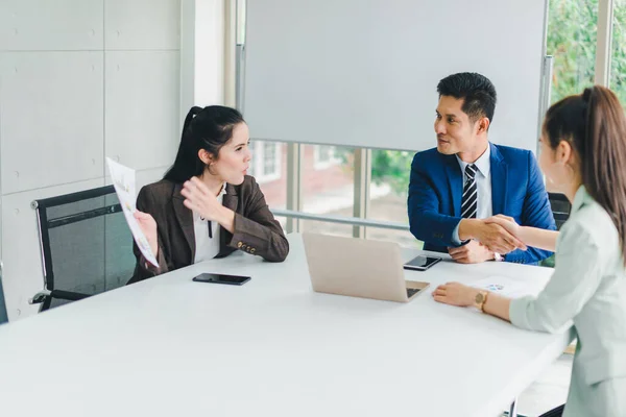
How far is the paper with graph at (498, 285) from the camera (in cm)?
272.0
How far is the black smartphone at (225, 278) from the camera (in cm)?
281.2
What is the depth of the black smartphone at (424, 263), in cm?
309.8
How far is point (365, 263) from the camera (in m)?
2.607
